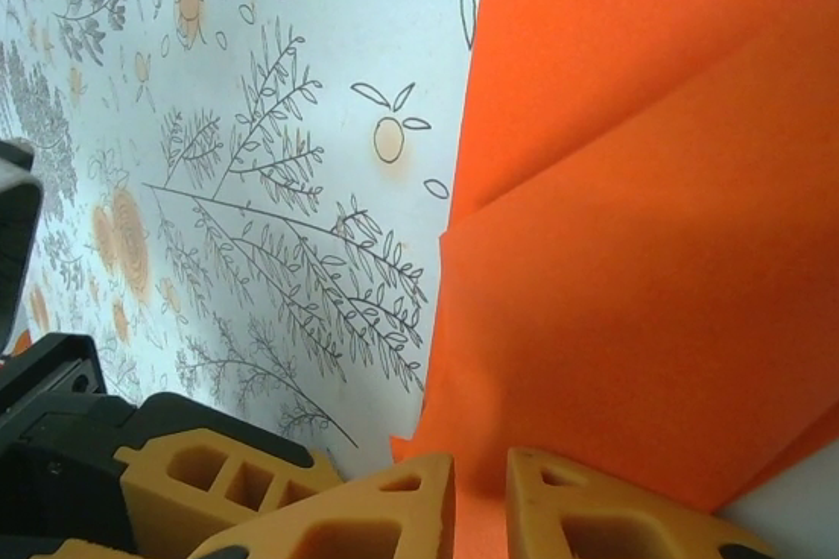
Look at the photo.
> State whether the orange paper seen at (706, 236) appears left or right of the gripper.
right
